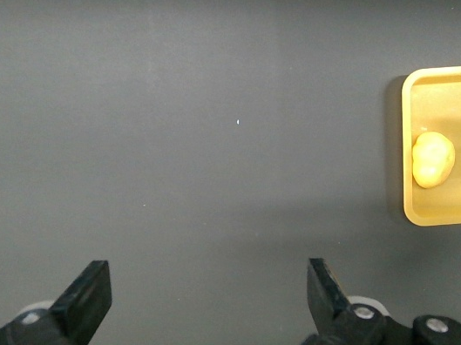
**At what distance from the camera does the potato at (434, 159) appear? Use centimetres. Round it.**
53 centimetres.

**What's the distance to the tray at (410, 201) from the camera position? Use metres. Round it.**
That's 0.57 metres.

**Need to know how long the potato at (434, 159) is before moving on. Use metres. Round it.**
It measures roughly 0.09 metres.

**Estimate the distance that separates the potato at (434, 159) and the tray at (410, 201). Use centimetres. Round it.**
Close to 8 centimetres.

